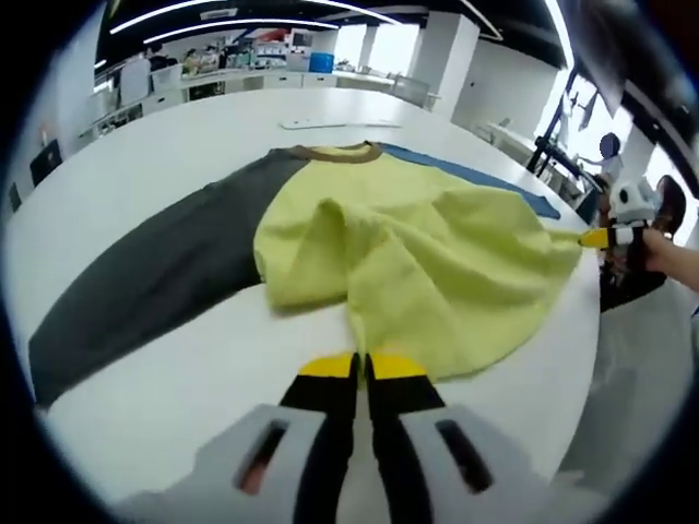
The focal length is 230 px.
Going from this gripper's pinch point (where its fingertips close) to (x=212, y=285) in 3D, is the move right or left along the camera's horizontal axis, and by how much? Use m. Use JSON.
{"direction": "left", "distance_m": 0.097}

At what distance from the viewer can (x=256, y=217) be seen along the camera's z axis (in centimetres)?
18.2

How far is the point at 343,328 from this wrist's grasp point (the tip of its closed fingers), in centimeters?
1.6

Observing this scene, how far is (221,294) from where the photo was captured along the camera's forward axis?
0.437ft

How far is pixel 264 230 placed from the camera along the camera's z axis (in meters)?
0.172

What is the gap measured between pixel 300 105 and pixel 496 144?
7.890ft

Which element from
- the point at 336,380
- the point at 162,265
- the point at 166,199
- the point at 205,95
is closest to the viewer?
the point at 336,380

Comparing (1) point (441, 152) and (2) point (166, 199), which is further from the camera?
(1) point (441, 152)

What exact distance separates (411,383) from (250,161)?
0.296 m

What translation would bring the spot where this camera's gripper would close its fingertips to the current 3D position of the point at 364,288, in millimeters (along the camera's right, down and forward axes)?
(6, -31, 16)

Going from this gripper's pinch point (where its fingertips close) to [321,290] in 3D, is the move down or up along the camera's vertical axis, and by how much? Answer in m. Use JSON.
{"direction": "up", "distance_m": 0.028}

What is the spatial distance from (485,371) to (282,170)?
274mm

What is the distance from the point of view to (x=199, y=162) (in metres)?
0.241

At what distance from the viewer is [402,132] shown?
0.462 meters

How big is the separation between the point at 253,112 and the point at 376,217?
0.486 metres

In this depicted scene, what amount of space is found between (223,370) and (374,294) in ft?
0.335

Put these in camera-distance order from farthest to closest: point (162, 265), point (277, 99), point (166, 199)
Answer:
point (277, 99)
point (166, 199)
point (162, 265)

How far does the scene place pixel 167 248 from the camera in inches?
5.56

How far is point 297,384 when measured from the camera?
0.080m

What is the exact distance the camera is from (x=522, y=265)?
200 millimetres

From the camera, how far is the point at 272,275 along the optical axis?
14.0 cm

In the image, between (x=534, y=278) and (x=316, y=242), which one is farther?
(x=534, y=278)

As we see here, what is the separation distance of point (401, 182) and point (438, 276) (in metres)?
0.153

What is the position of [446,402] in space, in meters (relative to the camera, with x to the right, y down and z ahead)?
(0.053, 0.090, 0.114)

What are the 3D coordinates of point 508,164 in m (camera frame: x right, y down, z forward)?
(0.461, -0.285, 0.562)

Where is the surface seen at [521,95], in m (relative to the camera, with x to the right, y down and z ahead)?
(3.276, -3.248, 2.886)

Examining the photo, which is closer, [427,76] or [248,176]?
[248,176]
